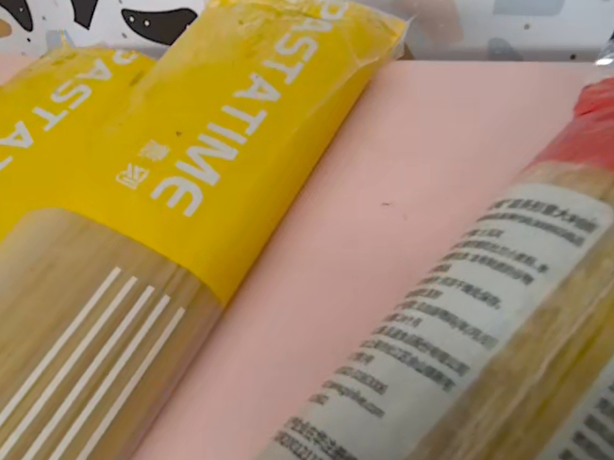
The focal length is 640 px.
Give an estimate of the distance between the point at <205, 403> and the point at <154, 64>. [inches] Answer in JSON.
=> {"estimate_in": 6.3}
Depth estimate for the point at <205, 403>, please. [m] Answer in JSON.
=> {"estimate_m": 0.178}
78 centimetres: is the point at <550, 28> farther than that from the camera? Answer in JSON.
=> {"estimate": false}
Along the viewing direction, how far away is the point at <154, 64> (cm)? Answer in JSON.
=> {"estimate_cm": 28.3}
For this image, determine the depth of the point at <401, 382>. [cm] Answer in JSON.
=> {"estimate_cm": 13.3}
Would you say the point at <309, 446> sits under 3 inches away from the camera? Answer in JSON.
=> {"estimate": false}
